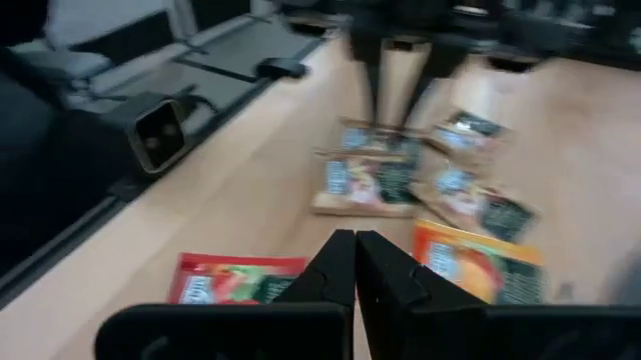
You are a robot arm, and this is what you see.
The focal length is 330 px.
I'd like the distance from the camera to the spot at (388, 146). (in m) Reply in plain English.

Maybe 0.278 meters.

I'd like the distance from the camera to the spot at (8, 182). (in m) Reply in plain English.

Maybe 0.475 meters.

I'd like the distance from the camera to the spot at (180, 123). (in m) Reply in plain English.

Maybe 0.242 meters.

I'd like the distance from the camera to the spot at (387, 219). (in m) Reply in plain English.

Maybe 0.224 meters.

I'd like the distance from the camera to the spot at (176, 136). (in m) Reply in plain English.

Maybe 0.240 meters.

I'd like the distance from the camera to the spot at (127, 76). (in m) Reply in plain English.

Maybe 1.948 meters.

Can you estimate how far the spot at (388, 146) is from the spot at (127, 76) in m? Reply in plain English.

Close to 2.165 meters.

